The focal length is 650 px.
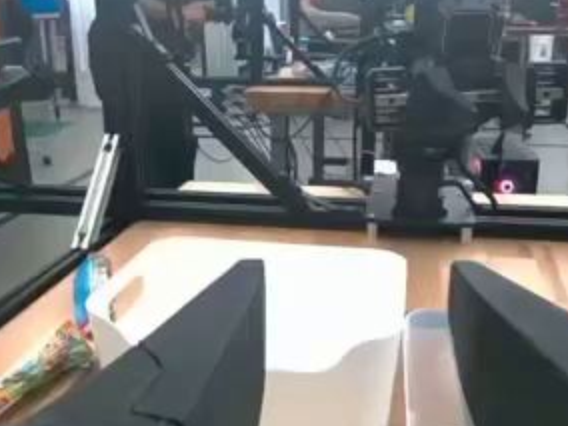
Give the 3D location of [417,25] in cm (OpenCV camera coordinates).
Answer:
(13.0, -18.3, 62.4)

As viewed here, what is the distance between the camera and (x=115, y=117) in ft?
2.599

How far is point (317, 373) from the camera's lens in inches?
14.75

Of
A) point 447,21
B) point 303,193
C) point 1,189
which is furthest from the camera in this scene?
point 1,189

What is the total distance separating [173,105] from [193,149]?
0.286 feet

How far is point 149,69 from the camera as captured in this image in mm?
774

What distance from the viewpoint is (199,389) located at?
64 millimetres

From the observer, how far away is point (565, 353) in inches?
2.89

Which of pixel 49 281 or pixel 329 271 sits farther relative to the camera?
pixel 49 281

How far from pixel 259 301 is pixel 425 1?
589 mm

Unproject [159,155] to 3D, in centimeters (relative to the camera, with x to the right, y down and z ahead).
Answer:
(-16.0, -7.5, 84.3)

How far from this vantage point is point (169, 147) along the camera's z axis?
0.850 meters

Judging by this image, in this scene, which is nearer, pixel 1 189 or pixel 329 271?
pixel 329 271

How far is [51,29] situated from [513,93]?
14.701ft

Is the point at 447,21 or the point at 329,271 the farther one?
the point at 447,21

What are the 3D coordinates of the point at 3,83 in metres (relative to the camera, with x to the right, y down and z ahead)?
(-0.359, -0.167, 0.842)

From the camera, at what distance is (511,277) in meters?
0.641

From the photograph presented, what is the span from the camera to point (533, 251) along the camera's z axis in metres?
0.705

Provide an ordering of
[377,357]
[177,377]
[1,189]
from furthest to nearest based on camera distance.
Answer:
1. [1,189]
2. [377,357]
3. [177,377]

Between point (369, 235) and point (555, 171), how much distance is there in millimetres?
3543

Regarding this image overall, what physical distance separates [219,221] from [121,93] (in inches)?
7.61

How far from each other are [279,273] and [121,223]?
0.364 metres

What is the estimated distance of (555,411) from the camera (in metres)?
0.075
